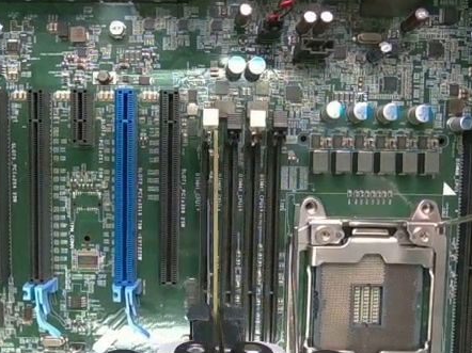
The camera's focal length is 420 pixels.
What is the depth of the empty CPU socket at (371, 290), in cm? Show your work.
Physical span ≈ 6.8 cm
Endpoints: (306, 288), (444, 293)
Apparent span = √((444 − 306)² + (293 − 288)²) = 138 px
Distance = focal length × physical span ÷ apparent span = 420 × 6.8 ÷ 138 = 20.7 cm
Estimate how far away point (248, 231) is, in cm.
20.1
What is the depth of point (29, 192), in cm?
20.1
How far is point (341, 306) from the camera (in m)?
0.202
